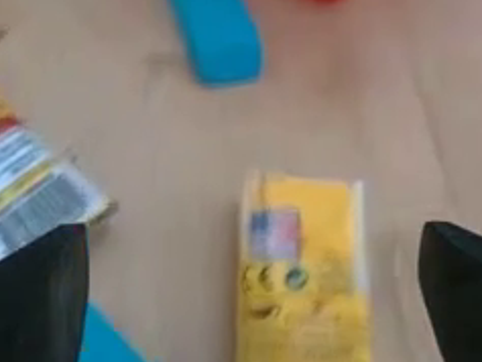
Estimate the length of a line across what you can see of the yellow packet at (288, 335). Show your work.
Real size ≈ 3.0 cm
Edges: (238, 335), (369, 335)
Size in pixels = 369 - 238 = 131 px
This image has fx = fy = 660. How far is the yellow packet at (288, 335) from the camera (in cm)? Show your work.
Depth = focal length * real size / size in pixels = 660 * 3.0 / 131 = 15.1 cm
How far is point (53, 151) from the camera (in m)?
0.17
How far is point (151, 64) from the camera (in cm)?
21.4
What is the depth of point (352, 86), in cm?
22.2
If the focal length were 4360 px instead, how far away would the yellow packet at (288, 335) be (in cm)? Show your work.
Depth = focal length * real size / size in pixels = 4360 * 3.0 / 131 = 99.8 cm
